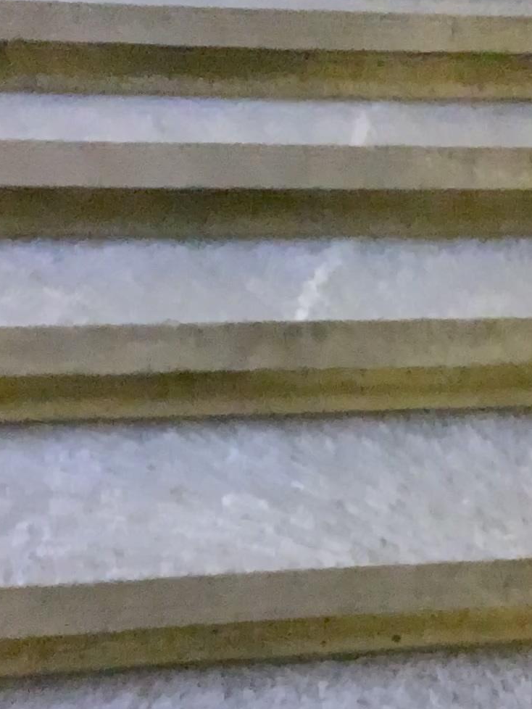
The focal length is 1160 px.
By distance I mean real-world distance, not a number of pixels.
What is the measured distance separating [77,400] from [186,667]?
40 cm

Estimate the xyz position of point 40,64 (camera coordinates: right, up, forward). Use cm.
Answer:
(-39, 50, 204)

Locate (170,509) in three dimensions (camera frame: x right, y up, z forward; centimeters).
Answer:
(-11, -17, 132)

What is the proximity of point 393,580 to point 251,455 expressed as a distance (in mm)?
274

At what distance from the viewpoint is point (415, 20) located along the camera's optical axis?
199cm

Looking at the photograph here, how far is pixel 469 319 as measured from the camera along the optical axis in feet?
4.92

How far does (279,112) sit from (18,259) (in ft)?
1.66

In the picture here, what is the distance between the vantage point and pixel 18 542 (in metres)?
1.26

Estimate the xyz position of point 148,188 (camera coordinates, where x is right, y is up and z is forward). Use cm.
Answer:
(-18, 26, 183)

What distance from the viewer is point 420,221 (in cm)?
178

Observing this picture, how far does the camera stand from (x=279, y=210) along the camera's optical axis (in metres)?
1.80

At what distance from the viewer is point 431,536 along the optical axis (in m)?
1.28

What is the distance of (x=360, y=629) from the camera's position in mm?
1322

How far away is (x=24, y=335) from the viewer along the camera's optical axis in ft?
4.74

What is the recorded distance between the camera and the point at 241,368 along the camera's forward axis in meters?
1.53
